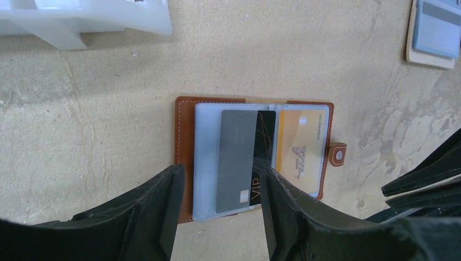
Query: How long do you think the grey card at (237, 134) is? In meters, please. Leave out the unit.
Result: 0.085
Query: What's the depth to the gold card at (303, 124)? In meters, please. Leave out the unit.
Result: 0.217
